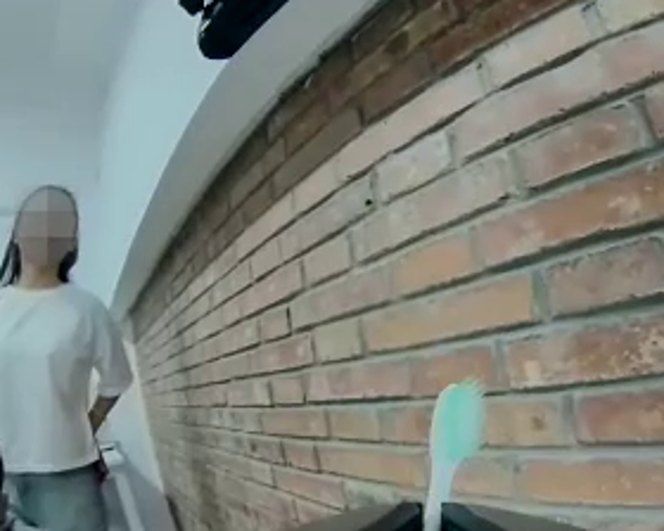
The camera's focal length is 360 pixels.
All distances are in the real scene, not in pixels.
What distance separates the spot at pixel (643, 449) from the spot at pixel (155, 506)?
2178 mm
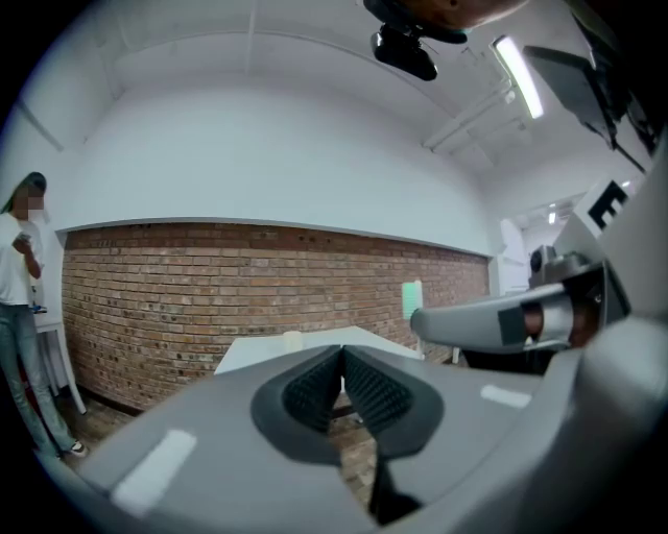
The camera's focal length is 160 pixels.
What distance separates the red brick wall at (208, 301) from the spot at pixel (301, 297)?
563 mm
